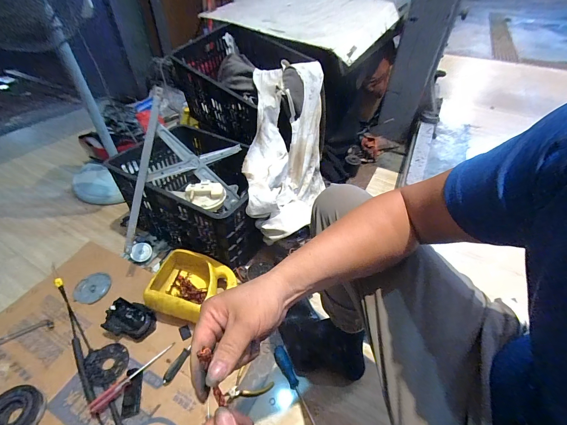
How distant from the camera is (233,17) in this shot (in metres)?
1.203

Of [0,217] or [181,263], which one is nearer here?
[181,263]

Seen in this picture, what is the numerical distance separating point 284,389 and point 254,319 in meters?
0.508

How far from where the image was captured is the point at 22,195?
1.161 metres

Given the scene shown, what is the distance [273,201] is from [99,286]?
601 millimetres

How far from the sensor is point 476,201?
27.3cm

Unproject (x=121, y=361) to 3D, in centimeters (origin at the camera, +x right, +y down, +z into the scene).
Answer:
(-40.8, 37.4, 67.5)

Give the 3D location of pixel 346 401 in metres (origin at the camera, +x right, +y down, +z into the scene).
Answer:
(0.149, 0.448, 0.639)

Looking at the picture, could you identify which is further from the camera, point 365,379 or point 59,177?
point 59,177

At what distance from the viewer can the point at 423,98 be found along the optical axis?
147.3 centimetres

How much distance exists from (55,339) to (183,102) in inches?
48.65

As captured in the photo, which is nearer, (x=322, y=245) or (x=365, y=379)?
(x=322, y=245)

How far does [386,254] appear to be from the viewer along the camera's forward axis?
352mm

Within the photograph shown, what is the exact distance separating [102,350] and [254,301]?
654mm

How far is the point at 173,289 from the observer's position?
80.6cm

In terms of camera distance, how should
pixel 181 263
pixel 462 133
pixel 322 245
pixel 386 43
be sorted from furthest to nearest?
pixel 462 133 → pixel 386 43 → pixel 181 263 → pixel 322 245

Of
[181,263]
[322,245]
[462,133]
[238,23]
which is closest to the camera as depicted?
[322,245]

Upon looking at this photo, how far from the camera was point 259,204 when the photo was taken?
2.468 ft

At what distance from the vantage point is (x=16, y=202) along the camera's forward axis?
1.131 m

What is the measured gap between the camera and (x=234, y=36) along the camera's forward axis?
3.672 feet

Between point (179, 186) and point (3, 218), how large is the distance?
678 millimetres

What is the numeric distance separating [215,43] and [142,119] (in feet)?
1.731

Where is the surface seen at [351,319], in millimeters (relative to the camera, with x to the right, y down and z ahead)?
(145, 228, 571)
